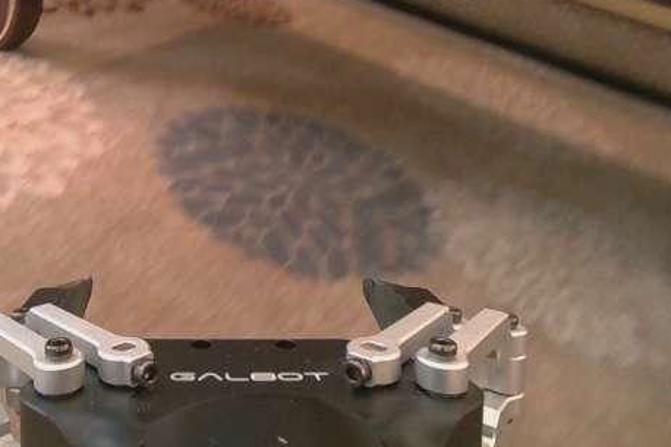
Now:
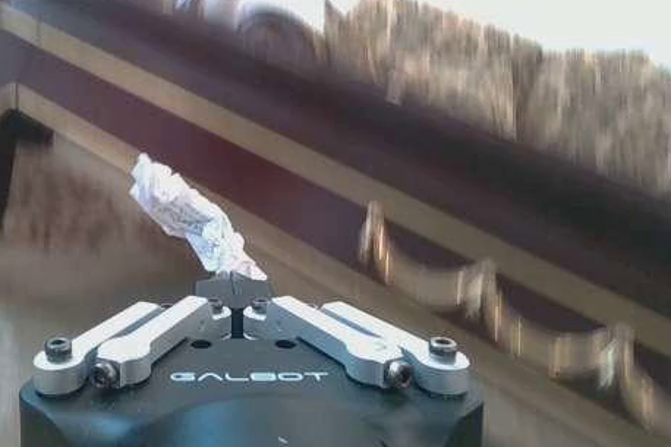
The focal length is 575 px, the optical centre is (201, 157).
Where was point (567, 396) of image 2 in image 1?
out of view
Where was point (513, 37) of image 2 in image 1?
out of view
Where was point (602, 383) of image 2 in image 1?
out of view
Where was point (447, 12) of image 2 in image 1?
out of view
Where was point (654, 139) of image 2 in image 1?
out of view
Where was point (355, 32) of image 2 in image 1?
out of view
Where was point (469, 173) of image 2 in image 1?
out of view
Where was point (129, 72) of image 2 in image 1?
out of view
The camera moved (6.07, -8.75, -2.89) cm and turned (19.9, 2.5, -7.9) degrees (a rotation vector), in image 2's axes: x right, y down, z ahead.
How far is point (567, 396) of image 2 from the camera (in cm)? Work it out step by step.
Match in image 1: out of view, so can't triangulate
Depth ≈ 45.9 cm
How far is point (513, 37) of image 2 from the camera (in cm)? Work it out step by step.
Match in image 1: out of view, so can't triangulate
Depth ≈ 193.9 cm
